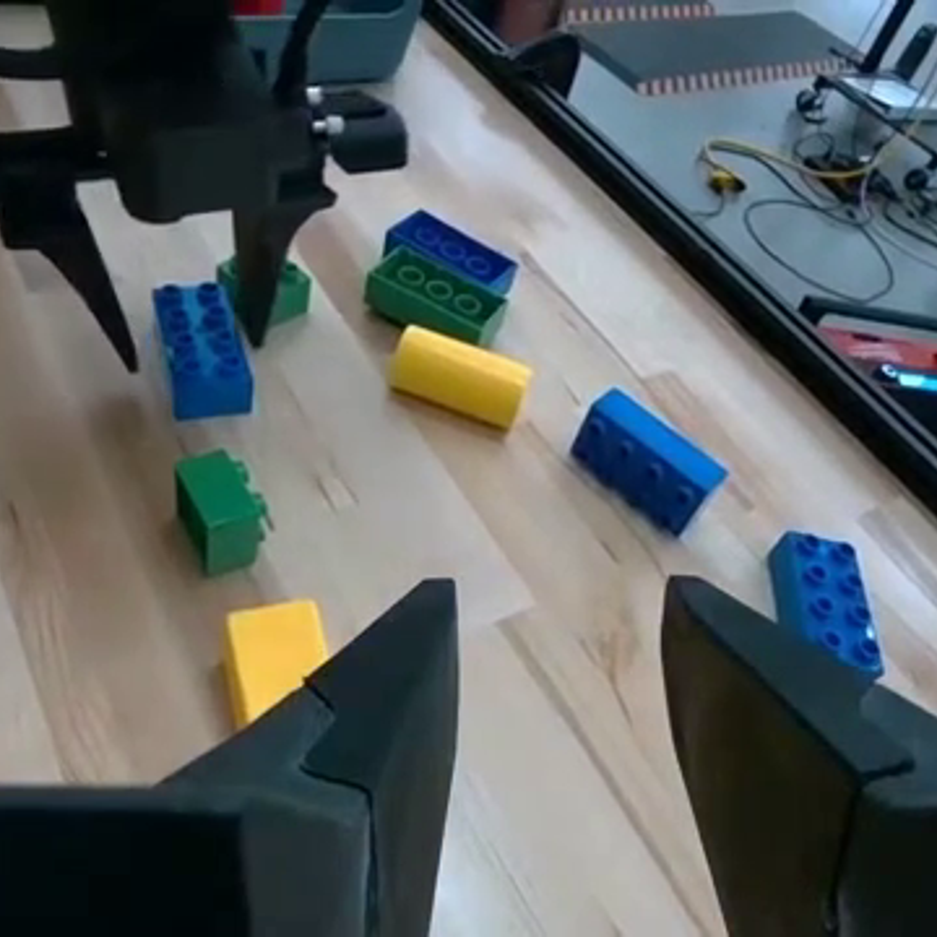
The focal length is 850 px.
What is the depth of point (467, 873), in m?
0.264
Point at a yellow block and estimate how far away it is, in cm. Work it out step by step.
Position in the image: (448, 373)
Opposite edges: (397, 353), (522, 399)
Size in the image = √((522 - 397)² + (399 - 353)²) = 133 px
Real size ≈ 6.0 cm
Distance from the camera = focal length · real size / size in the image = 850 · 6.0 / 133 = 38.3 cm
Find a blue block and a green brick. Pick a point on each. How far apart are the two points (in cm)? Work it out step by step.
Blue block: pixel (638, 456), depth ≈ 36.9 cm
Green brick: pixel (420, 295), depth ≈ 42.3 cm
Offset across the image ≈ 12.8 cm
Depth offset = 42.3 - 36.9 = 5.4 cm
Total distance = √(offset across the image² + depth offset²) = √(12.8² + 5.4²) = 13.9 cm
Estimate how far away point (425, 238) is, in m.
0.448
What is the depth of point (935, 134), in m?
3.147
